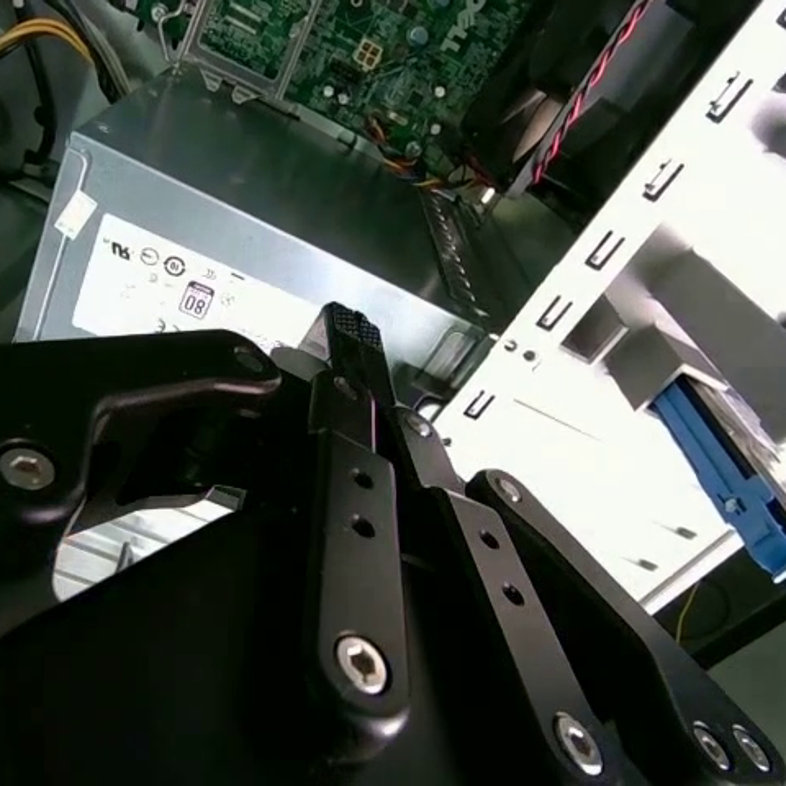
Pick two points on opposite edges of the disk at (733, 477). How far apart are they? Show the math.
Actual size ~ 2.0 cm
Opposite edges: (708, 495), (747, 468)
Apparent size = sqrt((747 - 708)**2 + (495 - 468)**2) = 47 px
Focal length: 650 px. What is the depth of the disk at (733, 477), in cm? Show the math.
Depth = focal length * actual size / apparent size = 650 * 2.0 / 47 = 27.7 cm
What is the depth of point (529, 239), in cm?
24.0
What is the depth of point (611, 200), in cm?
16.9
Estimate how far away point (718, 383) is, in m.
0.346
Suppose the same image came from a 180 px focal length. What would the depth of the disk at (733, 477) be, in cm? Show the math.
Depth = focal length * actual size / apparent size = 180 * 2.0 / 47 = 7.7 cm
